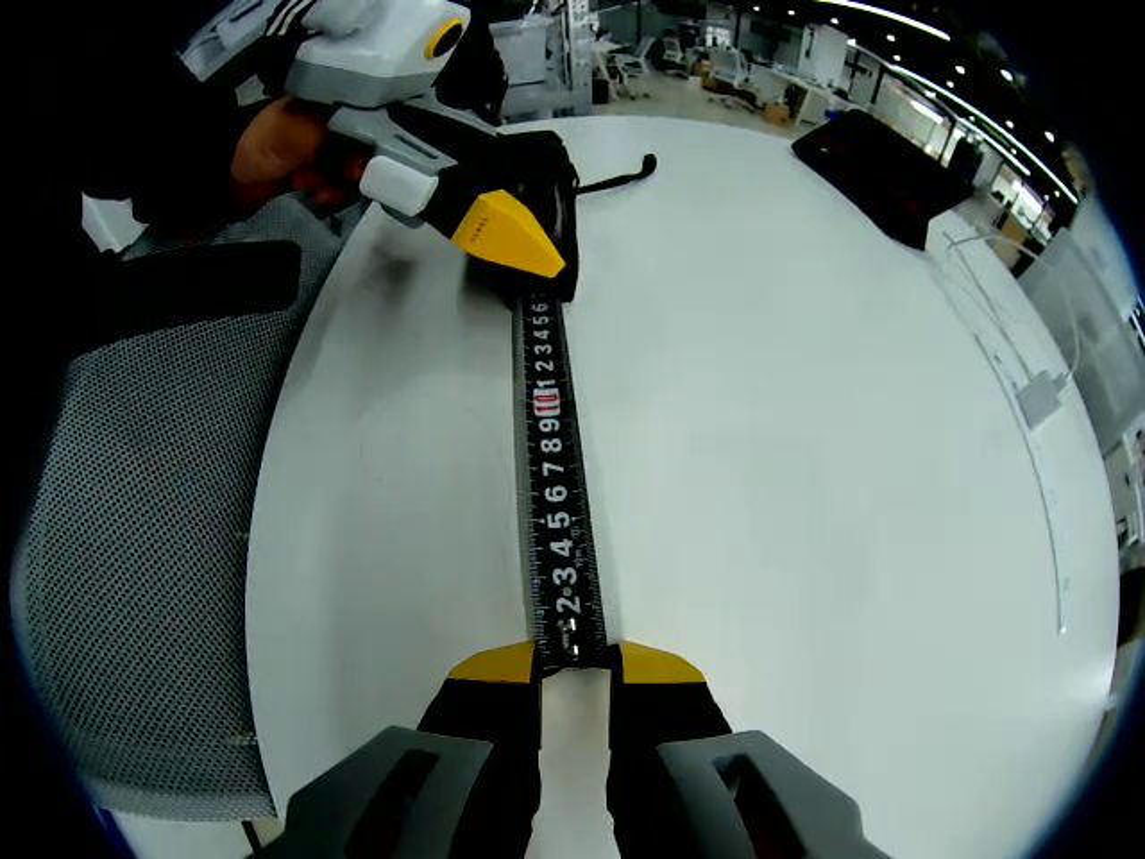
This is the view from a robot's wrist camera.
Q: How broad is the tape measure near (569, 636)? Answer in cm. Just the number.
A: 2.1
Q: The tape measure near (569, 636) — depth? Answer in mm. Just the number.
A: 107
